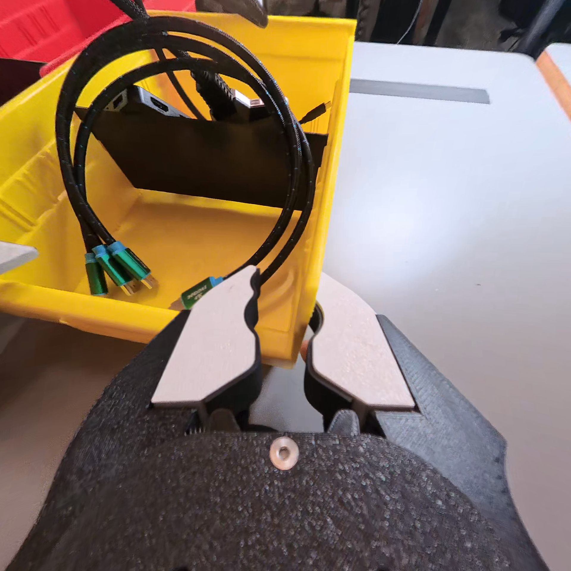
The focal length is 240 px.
| camera-to-spot at pixel (120, 91) distance (m) | 0.16 |
| more distant: the spot at pixel (326, 1) or the grey switch at (154, 103) | spot at pixel (326, 1) |
| the black divider at (210, 160) observed depth (m) | 0.19 |
| camera depth of the grey table at (448, 216) (m) | 0.24 |
| camera depth of the spot at pixel (526, 329) (m) | 0.19 |
